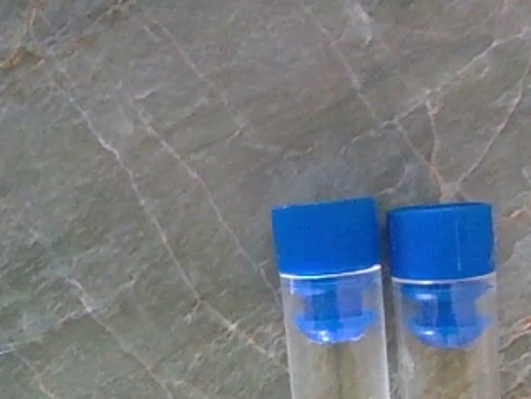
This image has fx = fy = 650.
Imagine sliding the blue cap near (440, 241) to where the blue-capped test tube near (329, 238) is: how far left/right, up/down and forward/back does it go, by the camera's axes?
Left by 0.6 inches, then up by 0.0 inches, then forward by 0.1 inches.
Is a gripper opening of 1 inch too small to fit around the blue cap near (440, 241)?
No.
